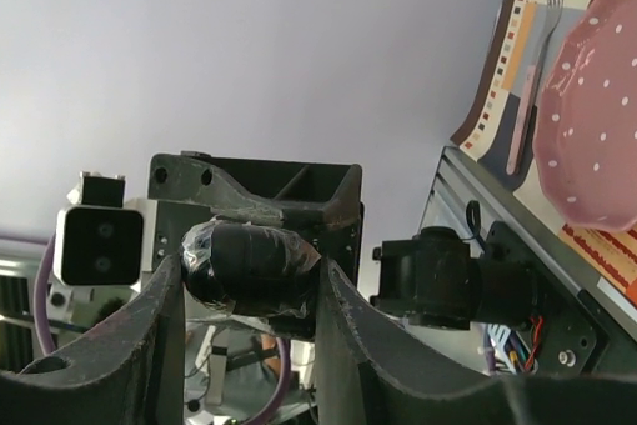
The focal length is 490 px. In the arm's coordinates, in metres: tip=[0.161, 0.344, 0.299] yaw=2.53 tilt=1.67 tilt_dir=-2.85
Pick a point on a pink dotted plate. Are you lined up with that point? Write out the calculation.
Pink dotted plate: pixel (608, 111)
Spot straight below the gripper: right of the picture
Gap right in the picture ~ 0.091 m (measured in the arm's xy plane; from this camera angle, the point appears left of the landing spot)
Gap up in the picture ~ 0.250 m
Picture right, in the arm's axes = (cos(yaw), sin(yaw)) = (cos(2.53), sin(2.53)) = (-0.819, 0.574)
Picture up, in the arm's axes = (-sin(yaw), cos(yaw)) = (-0.574, -0.819)
Move = gap right * picture right + gap up * picture up = 0.091 * (-0.819, 0.574) + 0.250 * (-0.574, -0.819) = (-0.218, -0.153) m
Goal = tip + move = (0.161, 0.344) + (-0.218, -0.153) = (-0.057, 0.191) m
Length of the move = sqrt((-0.218)**2 + (-0.153)**2) = 0.266 m
Lined up (within 0.02 m)? 0.266 >= 0.02, so no
